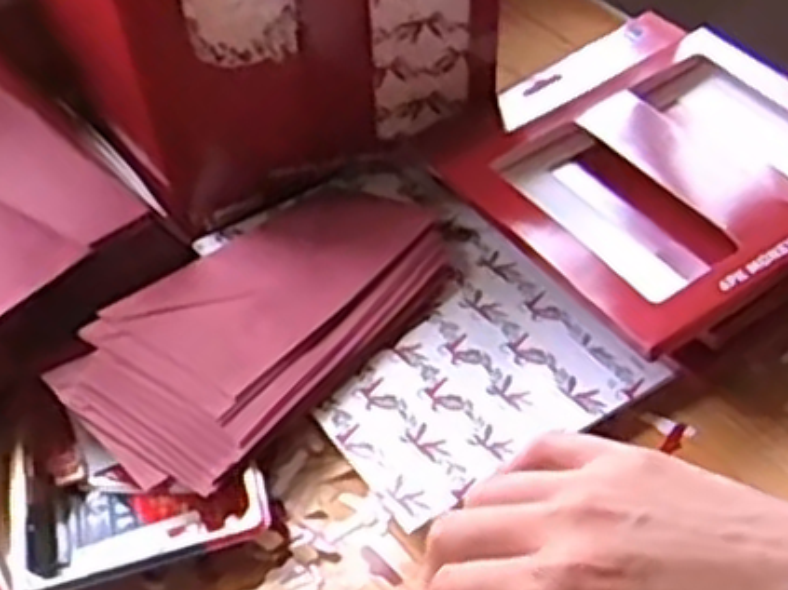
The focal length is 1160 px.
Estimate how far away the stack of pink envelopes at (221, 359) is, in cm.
61.5
